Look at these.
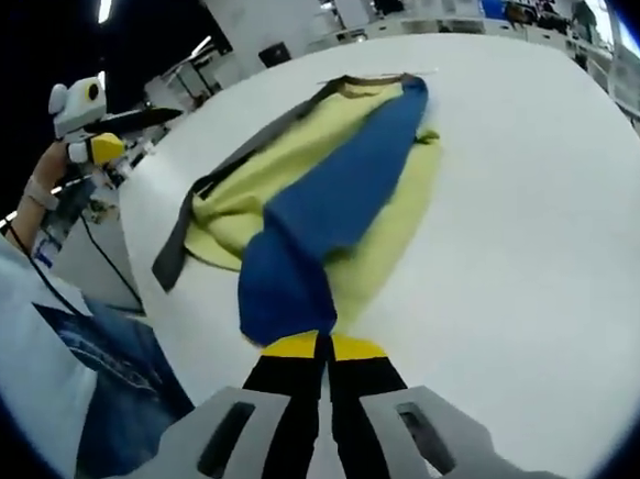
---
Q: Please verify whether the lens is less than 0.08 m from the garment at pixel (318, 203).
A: No.
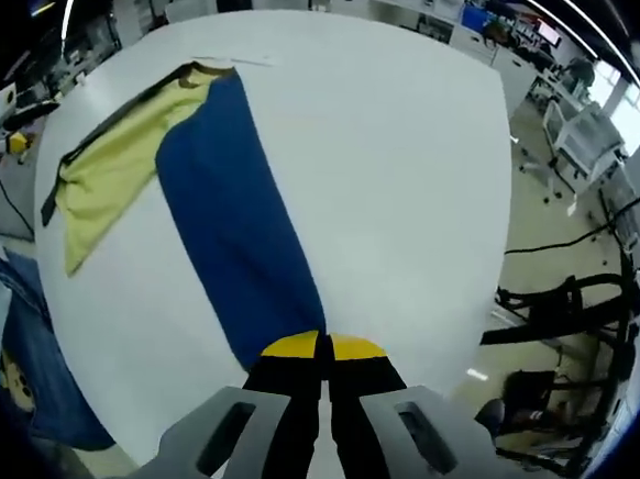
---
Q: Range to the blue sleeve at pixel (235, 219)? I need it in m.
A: 0.196 m.
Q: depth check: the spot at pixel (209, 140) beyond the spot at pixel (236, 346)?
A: Yes.
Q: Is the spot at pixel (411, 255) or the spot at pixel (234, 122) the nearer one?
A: The spot at pixel (411, 255).
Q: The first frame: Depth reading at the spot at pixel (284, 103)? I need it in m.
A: 0.467 m.
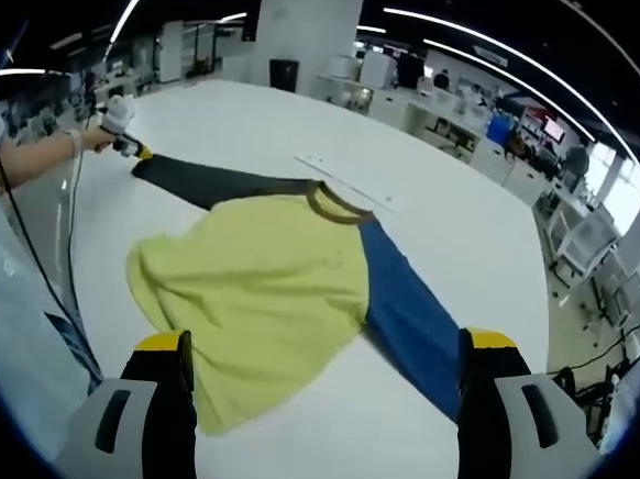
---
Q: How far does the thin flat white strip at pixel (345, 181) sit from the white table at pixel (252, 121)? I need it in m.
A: 0.473 m.
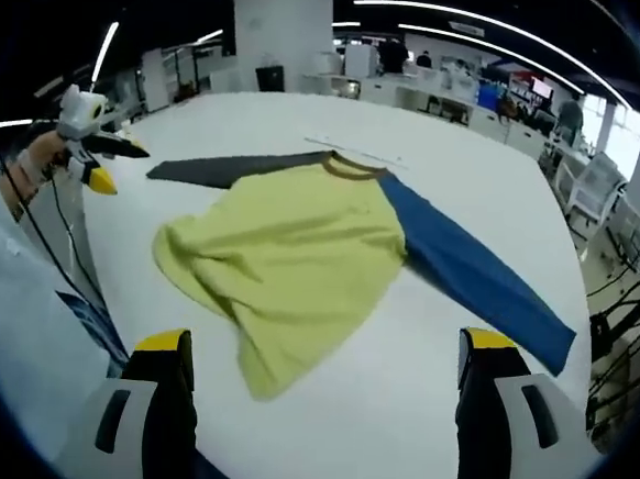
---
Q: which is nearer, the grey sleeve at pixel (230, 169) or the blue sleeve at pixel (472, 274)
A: The blue sleeve.
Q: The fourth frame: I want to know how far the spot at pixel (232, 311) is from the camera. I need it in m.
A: 0.231 m.
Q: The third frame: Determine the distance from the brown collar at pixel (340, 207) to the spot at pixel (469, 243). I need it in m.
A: 0.296 m.
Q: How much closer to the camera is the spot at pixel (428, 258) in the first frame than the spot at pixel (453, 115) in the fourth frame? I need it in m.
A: 3.321 m.
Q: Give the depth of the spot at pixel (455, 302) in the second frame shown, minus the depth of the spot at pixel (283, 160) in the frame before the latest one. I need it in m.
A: -0.374 m.
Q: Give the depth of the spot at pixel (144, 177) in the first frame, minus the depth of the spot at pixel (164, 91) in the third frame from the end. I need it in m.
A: 0.477 m.
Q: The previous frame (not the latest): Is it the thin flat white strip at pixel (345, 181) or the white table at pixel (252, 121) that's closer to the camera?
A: The thin flat white strip.
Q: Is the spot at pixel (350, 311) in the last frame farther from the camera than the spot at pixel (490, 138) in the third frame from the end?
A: No.
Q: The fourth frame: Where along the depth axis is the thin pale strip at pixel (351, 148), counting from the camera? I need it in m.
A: 0.529 m.
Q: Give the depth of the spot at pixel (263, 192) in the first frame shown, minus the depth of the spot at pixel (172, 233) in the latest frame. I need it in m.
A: -0.041 m.
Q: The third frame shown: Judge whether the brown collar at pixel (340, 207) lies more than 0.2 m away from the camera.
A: Yes.
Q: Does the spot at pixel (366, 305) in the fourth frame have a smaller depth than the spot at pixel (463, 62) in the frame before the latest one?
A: Yes.
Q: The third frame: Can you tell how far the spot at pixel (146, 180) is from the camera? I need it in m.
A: 0.420 m.
